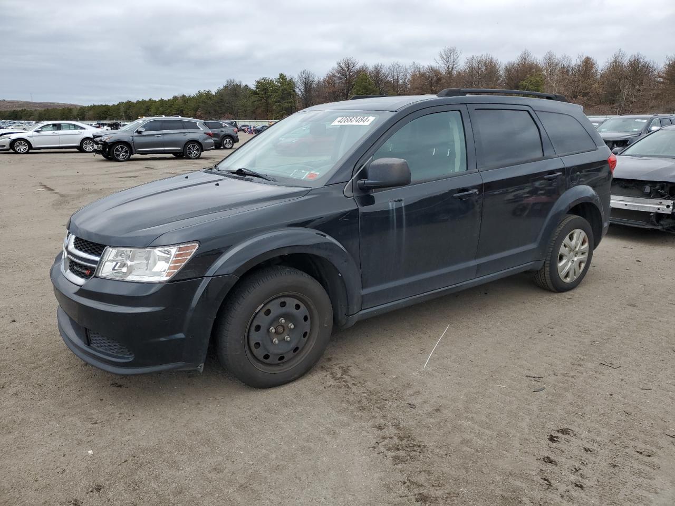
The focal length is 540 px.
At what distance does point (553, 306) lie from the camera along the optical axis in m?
4.84

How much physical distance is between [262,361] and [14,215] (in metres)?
8.07

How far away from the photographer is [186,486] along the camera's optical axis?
2.53 m

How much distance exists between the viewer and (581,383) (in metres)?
3.45

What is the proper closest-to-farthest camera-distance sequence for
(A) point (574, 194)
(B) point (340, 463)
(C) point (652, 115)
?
1. (B) point (340, 463)
2. (A) point (574, 194)
3. (C) point (652, 115)

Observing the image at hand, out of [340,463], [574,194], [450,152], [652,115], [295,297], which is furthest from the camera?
[652,115]

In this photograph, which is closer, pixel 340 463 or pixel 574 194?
pixel 340 463

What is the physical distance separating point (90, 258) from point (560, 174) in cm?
388

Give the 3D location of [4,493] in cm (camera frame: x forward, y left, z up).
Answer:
(249, 154, -111)

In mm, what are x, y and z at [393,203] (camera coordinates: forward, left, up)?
(3703, -387, 340)

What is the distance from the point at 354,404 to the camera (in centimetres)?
322

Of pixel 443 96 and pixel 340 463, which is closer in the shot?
pixel 340 463

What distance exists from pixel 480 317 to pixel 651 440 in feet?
6.06

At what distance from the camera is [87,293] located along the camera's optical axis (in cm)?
304

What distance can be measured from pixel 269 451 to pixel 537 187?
3188 millimetres

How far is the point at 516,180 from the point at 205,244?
2676 mm

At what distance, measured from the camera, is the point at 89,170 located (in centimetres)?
1708

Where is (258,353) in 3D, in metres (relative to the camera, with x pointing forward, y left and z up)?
(3.27, 0.48, -0.61)

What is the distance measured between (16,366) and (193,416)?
1.51 meters

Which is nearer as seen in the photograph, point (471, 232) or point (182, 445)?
point (182, 445)

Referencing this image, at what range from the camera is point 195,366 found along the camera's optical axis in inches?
122

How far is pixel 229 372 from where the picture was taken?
344 centimetres

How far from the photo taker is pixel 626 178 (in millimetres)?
7492
